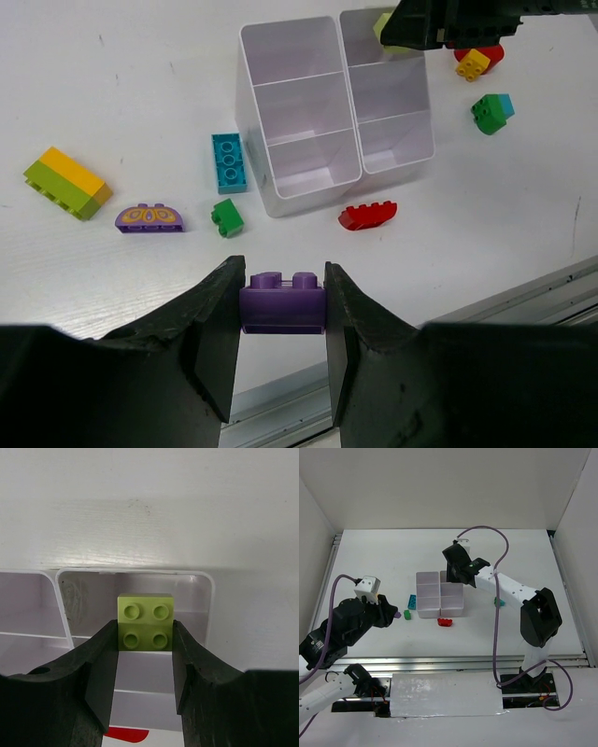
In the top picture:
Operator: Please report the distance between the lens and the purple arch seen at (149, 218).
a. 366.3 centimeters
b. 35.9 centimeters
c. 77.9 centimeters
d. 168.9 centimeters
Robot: b.
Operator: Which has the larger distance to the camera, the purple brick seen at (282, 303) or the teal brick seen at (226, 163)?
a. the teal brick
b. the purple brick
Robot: a.
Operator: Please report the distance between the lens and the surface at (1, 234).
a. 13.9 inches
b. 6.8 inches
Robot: a.
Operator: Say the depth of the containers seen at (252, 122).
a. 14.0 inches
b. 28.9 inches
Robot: a.
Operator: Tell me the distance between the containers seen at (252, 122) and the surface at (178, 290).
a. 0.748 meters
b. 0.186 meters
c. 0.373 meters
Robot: b.
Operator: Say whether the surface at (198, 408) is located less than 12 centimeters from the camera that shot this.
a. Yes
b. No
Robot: a.
